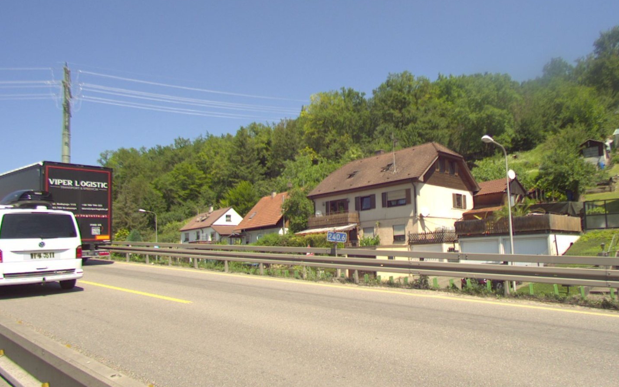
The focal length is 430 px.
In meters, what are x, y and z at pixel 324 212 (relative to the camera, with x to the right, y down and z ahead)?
(1.50, 1.78, 40.99)

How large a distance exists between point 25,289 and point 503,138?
68.8 metres

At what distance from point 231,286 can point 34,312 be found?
4468mm

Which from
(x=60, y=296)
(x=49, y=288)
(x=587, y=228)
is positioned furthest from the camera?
(x=587, y=228)

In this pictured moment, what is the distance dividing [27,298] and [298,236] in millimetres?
29751

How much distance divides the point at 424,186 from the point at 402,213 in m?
2.67

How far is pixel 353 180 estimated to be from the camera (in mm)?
40061

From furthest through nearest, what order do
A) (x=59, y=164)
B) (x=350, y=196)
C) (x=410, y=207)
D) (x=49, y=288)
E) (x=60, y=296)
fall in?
(x=350, y=196) > (x=410, y=207) > (x=59, y=164) > (x=60, y=296) > (x=49, y=288)

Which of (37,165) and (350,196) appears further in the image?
(350,196)

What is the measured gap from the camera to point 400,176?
35.1 meters

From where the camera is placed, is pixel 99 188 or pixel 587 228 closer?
pixel 99 188

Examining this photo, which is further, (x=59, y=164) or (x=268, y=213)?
(x=268, y=213)

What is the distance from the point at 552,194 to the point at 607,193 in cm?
564

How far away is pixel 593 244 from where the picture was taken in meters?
25.9

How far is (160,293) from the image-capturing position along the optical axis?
10249 mm

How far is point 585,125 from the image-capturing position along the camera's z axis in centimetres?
5385

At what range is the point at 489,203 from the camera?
125ft

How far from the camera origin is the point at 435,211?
34.9 m

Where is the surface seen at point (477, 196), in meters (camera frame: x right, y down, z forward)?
(15.20, 0.22, 38.35)

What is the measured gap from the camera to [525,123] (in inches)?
2679

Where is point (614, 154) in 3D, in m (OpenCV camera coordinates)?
(35.65, -4.46, 49.06)

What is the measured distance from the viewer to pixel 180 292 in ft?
34.0

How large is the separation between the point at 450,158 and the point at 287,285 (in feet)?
93.2
